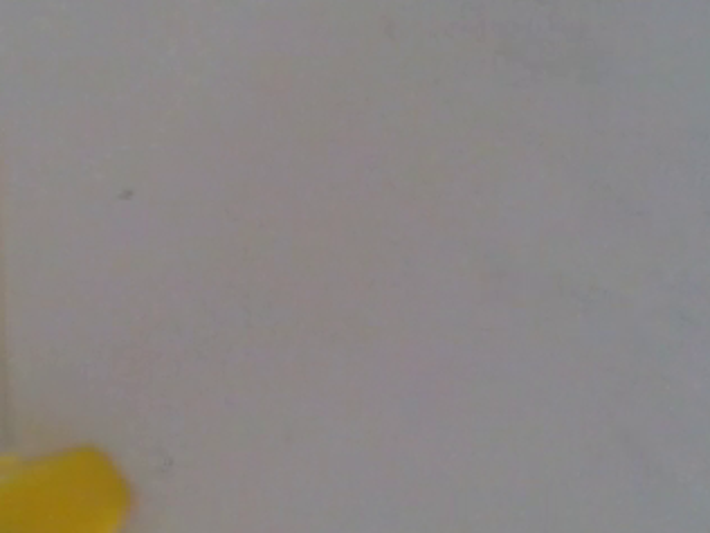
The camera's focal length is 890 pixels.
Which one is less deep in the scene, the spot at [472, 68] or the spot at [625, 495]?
spot at [625, 495]
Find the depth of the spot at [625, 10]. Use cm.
22.0
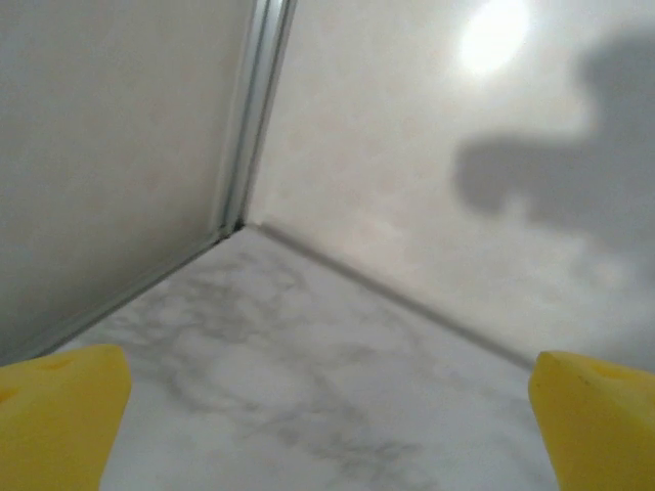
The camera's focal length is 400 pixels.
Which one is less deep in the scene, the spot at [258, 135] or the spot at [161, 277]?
spot at [161, 277]
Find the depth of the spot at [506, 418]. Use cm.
39.1
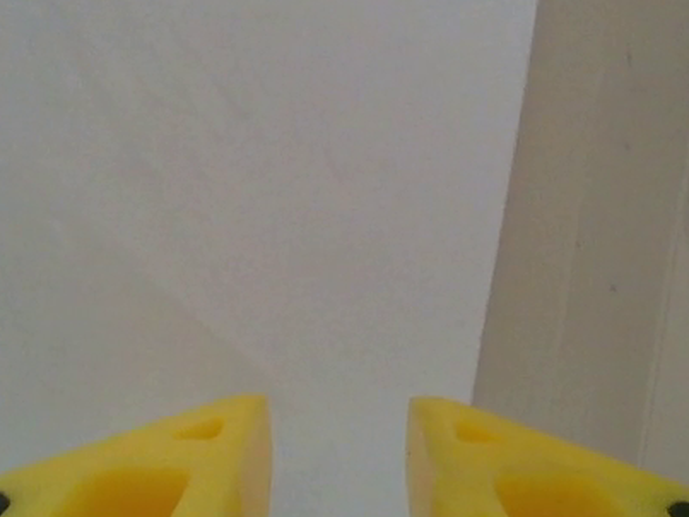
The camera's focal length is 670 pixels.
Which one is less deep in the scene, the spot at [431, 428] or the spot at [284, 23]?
spot at [431, 428]
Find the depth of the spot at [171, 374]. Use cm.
12.0
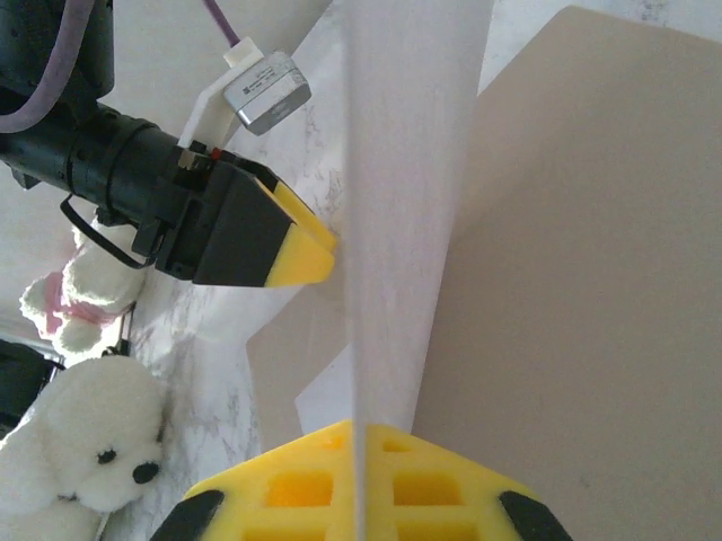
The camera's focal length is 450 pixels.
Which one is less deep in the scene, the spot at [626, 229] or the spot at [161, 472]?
spot at [626, 229]
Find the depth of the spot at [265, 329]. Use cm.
34.3
